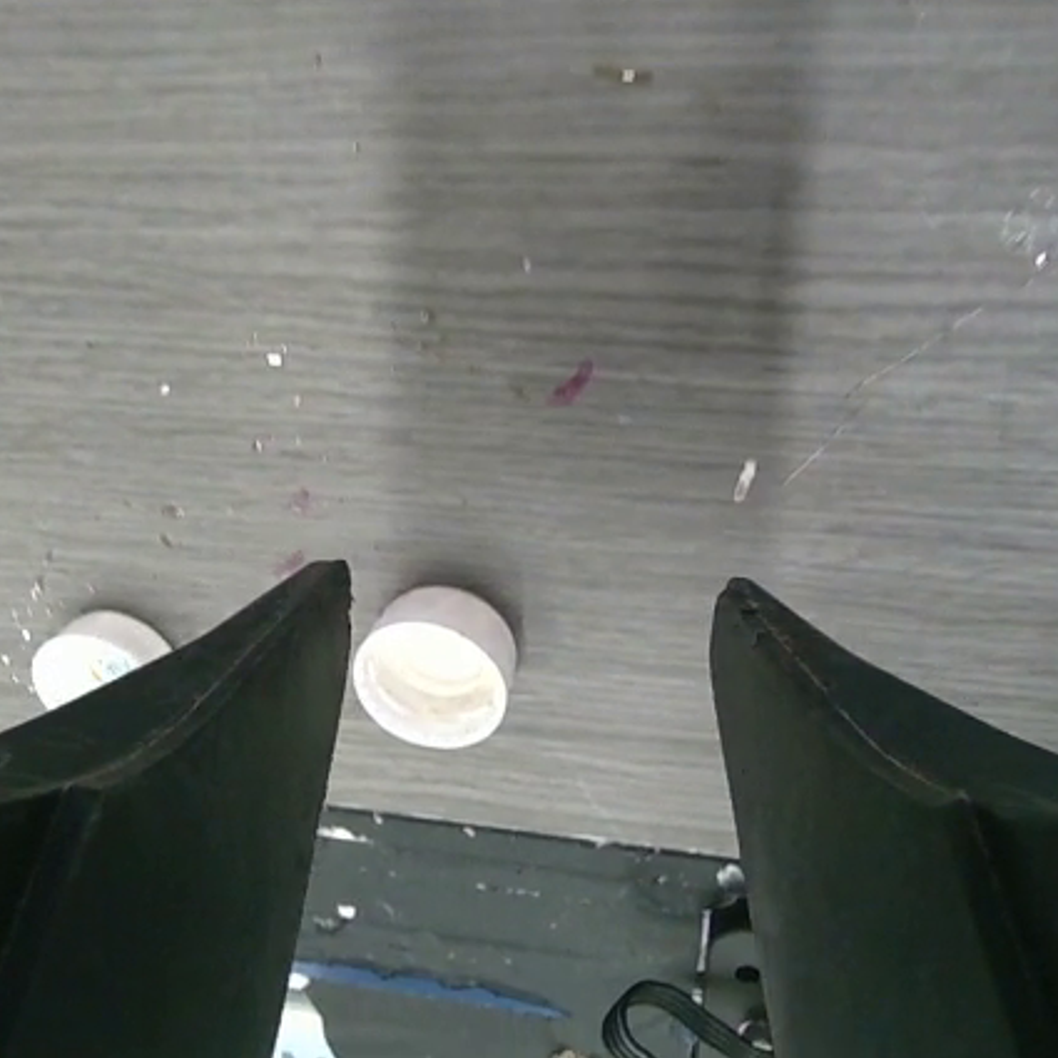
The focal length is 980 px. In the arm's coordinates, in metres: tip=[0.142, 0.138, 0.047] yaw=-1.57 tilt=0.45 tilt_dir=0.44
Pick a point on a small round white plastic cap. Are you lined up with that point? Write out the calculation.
Small round white plastic cap: at (436, 660)
Going straight down, the gripper lands at: (569, 489)
Error right in the picture ≈ -0.023 m
Error up in the picture ≈ -0.033 m
Picture right, in the arm's axes = (cos(yaw), sin(yaw)) = (cos(-1.57), sin(-1.57)) = (0.001, -1.000)
Picture up, in the arm's axes = (-sin(yaw), cos(yaw)) = (1.000, 0.001)
Move = error right · picture right + error up · picture up = -0.023 · (0.001, -1.000) + (-0.033) · (1.000, 0.001) = (-0.033, 0.023) m
Goal = tip + move = (0.142, 0.138) + (-0.033, 0.023) = (0.109, 0.161) m
Distance to move = √((-0.033)² + 0.023²) = 0.040 m
Lined up (within 0.02 m)? 0.040 ≥ 0.02, so no
